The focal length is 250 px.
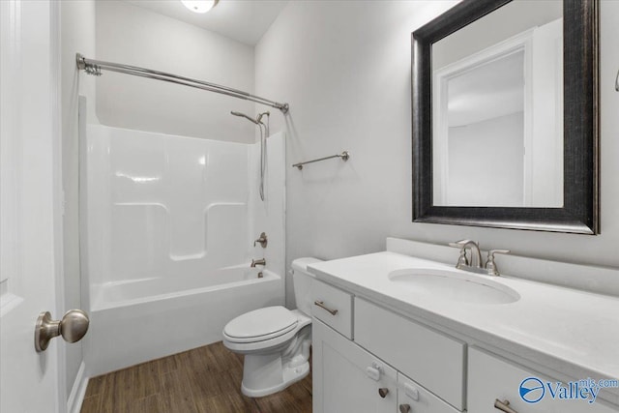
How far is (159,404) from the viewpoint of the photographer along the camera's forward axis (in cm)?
142

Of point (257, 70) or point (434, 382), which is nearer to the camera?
point (434, 382)

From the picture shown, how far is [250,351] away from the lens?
138 cm

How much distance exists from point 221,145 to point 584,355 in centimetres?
282

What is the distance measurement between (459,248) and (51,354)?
1232mm

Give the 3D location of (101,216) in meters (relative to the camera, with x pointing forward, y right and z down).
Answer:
(2.13, -1.75, 0.08)

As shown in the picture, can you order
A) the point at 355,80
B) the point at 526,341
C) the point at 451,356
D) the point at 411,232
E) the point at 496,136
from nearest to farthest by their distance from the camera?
the point at 526,341 < the point at 451,356 < the point at 496,136 < the point at 411,232 < the point at 355,80

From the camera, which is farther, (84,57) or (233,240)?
(233,240)

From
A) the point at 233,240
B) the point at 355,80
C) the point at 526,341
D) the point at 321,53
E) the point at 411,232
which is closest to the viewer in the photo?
the point at 526,341

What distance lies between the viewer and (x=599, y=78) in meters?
0.74

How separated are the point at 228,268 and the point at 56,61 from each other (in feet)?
7.30

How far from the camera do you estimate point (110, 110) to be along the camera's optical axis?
7.59 feet

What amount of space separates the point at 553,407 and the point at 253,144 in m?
2.88

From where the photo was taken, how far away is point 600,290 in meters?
0.72

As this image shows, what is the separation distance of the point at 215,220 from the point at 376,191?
1.87 metres

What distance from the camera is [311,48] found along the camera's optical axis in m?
1.98

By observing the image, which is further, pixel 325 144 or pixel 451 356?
pixel 325 144

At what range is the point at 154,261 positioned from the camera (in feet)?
7.72

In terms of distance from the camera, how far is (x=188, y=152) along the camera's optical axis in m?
2.53

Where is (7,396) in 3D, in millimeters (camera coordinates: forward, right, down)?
(328, -389, 244)

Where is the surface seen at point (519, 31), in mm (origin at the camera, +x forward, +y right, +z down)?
(900, 744, -619)

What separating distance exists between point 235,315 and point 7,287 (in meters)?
1.91

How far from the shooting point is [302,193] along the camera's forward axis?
2127 mm
